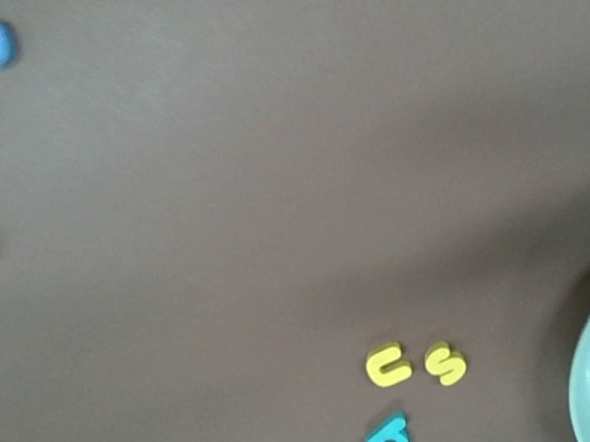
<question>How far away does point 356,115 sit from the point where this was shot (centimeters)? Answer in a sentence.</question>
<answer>From the viewpoint of this photo, point 356,115 is 31.6 centimeters away.</answer>
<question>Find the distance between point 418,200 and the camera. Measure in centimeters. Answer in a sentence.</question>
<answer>In this image, the depth of point 418,200 is roughly 32.2 centimeters.</answer>
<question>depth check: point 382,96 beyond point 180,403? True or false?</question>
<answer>false</answer>
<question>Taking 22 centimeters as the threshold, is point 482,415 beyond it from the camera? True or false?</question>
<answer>true</answer>
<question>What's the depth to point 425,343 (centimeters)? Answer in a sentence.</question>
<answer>The distance from the camera to point 425,343 is 34.3 centimeters.</answer>
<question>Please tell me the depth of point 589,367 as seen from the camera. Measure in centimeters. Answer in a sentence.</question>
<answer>Measured from the camera, point 589,367 is 31.9 centimeters away.</answer>
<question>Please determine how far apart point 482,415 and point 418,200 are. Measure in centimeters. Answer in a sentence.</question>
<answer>Taking depth into account, point 482,415 and point 418,200 are 14.5 centimeters apart.</answer>
